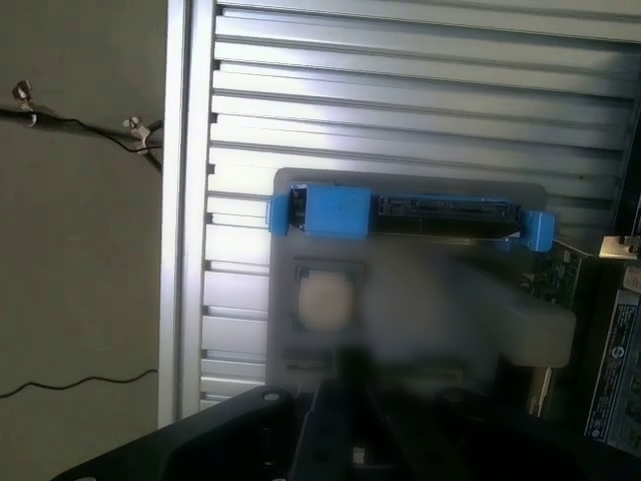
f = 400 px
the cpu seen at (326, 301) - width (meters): 0.041
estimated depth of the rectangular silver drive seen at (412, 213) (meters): 0.164
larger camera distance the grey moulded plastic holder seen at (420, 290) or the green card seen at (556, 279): grey moulded plastic holder
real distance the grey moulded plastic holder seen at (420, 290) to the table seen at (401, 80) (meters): 0.166
